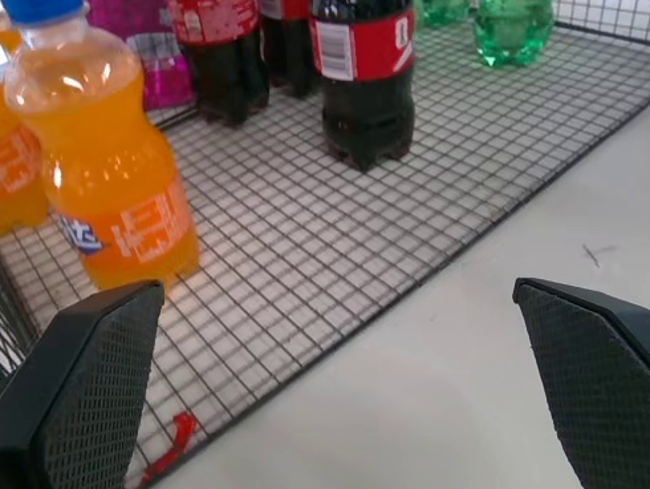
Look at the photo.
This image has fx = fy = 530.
- For the point at (x=323, y=322) and the point at (x=415, y=455), which is farther from the camera? Tell me briefly.
- The more distant is the point at (x=323, y=322).
- For the point at (x=495, y=192) and the point at (x=55, y=440), which is farther from the camera? Tell me briefly.
- The more distant is the point at (x=495, y=192).
- For the point at (x=490, y=150) and the point at (x=250, y=287), which is farther from the camera? Tell me briefly.
- The more distant is the point at (x=490, y=150).
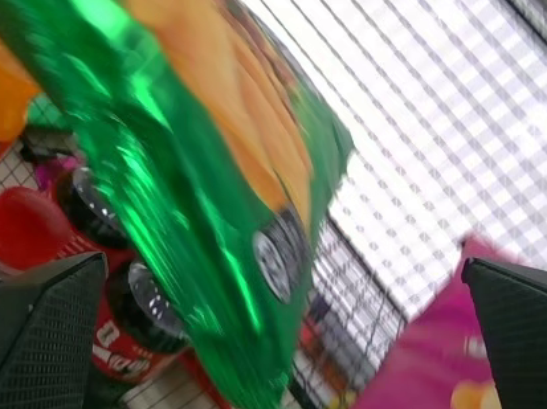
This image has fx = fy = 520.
- For the point at (x=118, y=377) and the point at (x=8, y=344), which is farther from the camera? Tell me briefly.
- The more distant is the point at (x=118, y=377).
- For the point at (x=92, y=223) and the point at (x=497, y=275), which is farther from the camera? Tell me briefly.
- The more distant is the point at (x=92, y=223).
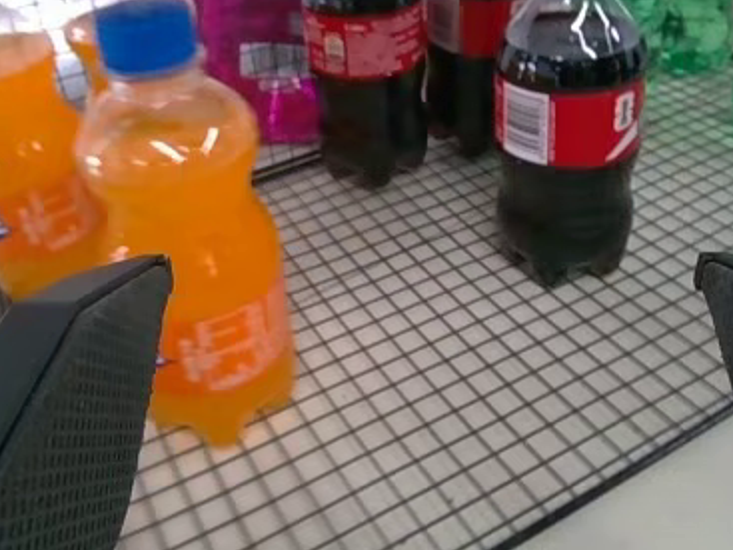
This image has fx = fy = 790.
- For the point at (x=164, y=145) and the point at (x=508, y=151), which is farther from the camera? Tell me briefly.
- The more distant is the point at (x=508, y=151).
- For the point at (x=38, y=503) and the point at (x=612, y=243), which is farther from the camera? Tell me briefly.
- The more distant is the point at (x=612, y=243).
